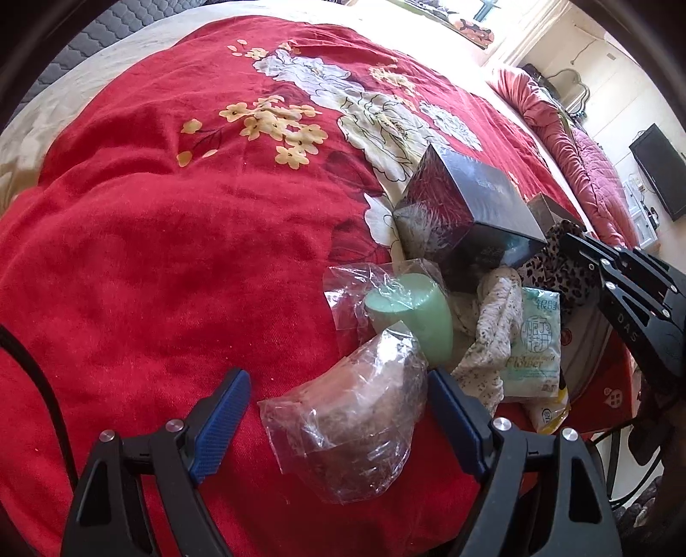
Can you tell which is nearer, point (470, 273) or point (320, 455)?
point (320, 455)

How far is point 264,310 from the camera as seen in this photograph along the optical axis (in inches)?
4.82

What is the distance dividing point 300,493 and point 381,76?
1.557 feet

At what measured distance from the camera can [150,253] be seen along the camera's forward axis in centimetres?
10.4

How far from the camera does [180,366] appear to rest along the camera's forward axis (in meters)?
0.101

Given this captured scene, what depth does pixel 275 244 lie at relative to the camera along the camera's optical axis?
0.436 ft

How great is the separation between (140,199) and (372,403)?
154 mm

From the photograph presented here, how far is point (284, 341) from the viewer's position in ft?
0.397

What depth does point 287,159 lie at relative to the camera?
15.9 cm

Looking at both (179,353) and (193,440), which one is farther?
(179,353)

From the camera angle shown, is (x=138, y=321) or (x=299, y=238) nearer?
(x=138, y=321)

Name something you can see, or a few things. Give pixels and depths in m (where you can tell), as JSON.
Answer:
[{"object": "clear plastic bag", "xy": [352, 429]}, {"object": "tissue pack", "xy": [536, 343], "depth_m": 0.132}, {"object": "white flowered cloth", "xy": [489, 326], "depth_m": 0.108}, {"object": "red flowered blanket", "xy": [172, 257], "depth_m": 0.109}]

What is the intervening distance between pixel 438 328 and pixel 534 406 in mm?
125

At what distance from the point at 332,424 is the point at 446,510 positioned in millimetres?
112

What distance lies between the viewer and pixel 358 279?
0.462 ft

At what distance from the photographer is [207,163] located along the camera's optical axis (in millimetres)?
142

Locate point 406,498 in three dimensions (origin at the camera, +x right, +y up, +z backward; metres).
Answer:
(0.035, -0.106, -0.108)

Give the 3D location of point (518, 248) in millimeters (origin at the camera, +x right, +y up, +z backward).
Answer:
(110, 32, -134)
